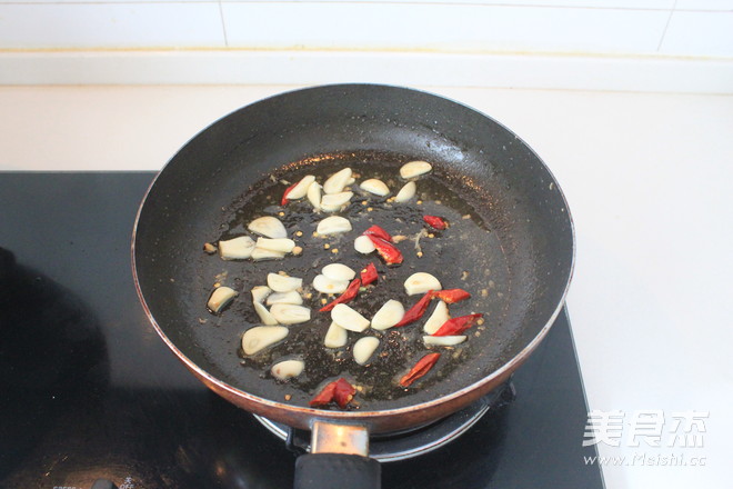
The span of the dried red chili pepper at (458, 325) from edge to edge is 1 cm.
Physically, the dried red chili pepper at (458, 325) is about 3 cm in length.
The scene depth at the sliced garlic clove at (262, 338) is 56 cm.
Measured along its longest side, the sliced garlic clove at (262, 338) is about 3 cm.
Looking through the camera, the dried red chili pepper at (458, 325) is about 56 cm away.
